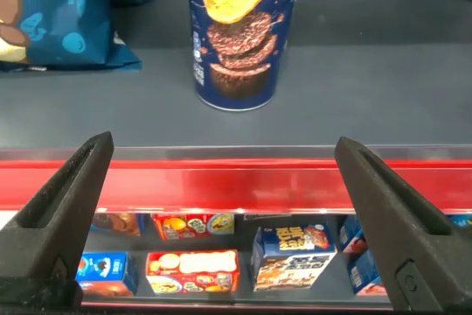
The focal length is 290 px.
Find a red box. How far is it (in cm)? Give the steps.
Location: (182, 271)
Opposite edges: (146, 273), (238, 270)
Size in the image = √((238 - 146)² + (273 - 270)²) = 92 px
Real size ≈ 14.8 cm
Depth = focal length × real size / size in the image = 290 × 14.8 / 92 = 46.7 cm
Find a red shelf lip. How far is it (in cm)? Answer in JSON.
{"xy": [210, 185], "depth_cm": 19.6}
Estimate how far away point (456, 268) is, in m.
0.068
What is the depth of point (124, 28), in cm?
30.8
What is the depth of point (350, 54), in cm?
26.0
